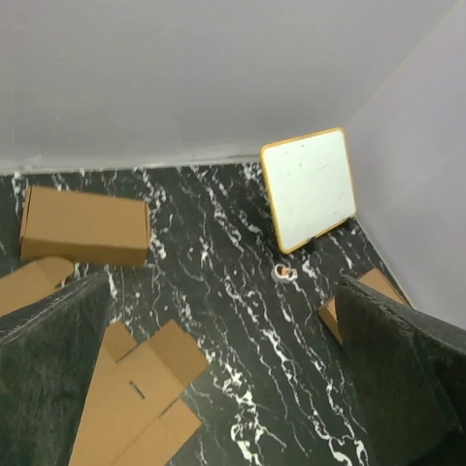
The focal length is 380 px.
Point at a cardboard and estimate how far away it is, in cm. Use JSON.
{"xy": [82, 227], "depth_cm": 55.9}
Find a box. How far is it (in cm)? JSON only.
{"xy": [32, 282], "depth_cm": 53.4}
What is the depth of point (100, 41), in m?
0.529
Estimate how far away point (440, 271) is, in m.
0.850
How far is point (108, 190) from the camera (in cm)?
68.1
